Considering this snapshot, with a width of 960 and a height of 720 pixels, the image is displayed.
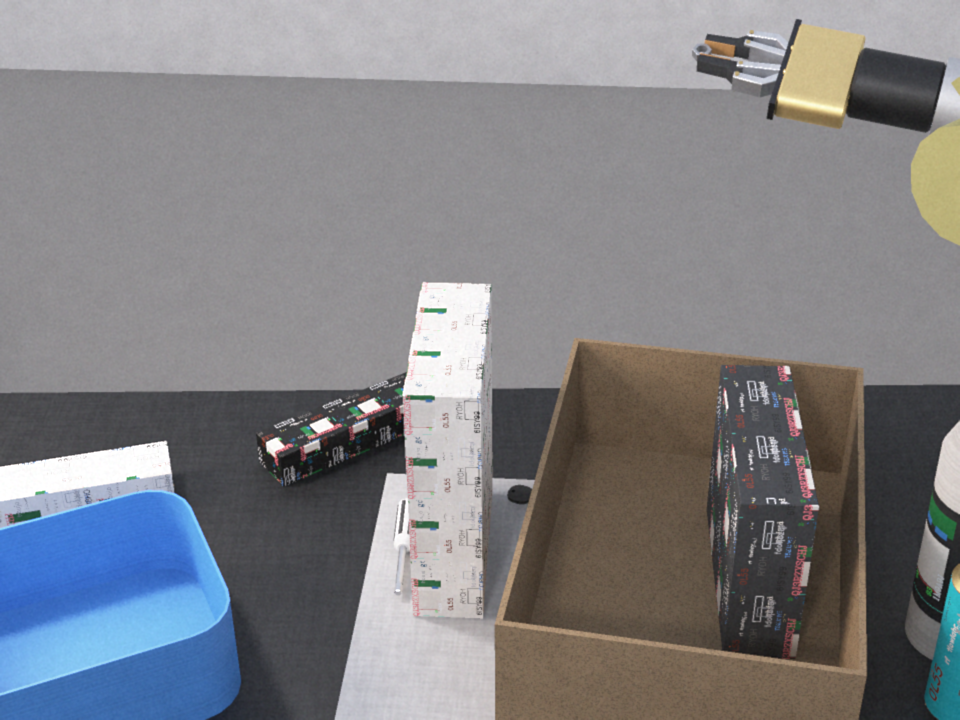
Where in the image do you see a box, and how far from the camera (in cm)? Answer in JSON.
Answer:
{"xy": [760, 511], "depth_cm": 111.6}

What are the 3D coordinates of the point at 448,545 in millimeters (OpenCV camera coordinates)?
(-25, 149, 1202)

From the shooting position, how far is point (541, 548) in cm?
126.0

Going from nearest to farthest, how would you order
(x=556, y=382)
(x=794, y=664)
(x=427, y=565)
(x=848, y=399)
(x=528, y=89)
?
(x=794, y=664) → (x=427, y=565) → (x=848, y=399) → (x=556, y=382) → (x=528, y=89)

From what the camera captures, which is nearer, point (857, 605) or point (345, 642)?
point (857, 605)

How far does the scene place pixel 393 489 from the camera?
4.552 ft

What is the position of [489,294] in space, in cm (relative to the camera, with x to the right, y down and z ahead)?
(0.8, -5.4, 123.8)

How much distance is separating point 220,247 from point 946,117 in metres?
2.48

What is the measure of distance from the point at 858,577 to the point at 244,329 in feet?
7.68

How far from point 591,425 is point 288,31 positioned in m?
3.18

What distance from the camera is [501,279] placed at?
11.373 feet

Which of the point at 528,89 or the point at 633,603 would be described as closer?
the point at 633,603

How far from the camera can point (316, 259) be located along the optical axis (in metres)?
3.55

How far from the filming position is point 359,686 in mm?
1184

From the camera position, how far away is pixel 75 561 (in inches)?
49.47

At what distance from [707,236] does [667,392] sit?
2295 mm

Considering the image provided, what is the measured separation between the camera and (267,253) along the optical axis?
357.5cm

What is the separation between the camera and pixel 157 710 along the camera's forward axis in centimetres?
113.1
